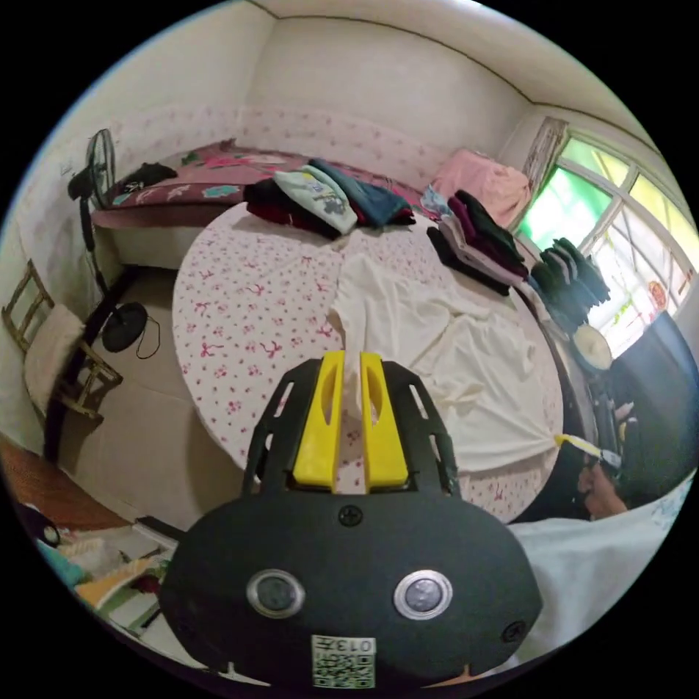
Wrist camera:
Operator: Out of the surface at [304, 405] and the surface at [310, 302], which one is the farther away?
Robot: surface at [310, 302]
Operator: Let me check the distance from the surface at [389, 467] to the surface at [277, 349]. [metres]
Robot: 0.22
Operator: What's the camera's distance to the surface at [229, 303]? [metres]
Robot: 0.27
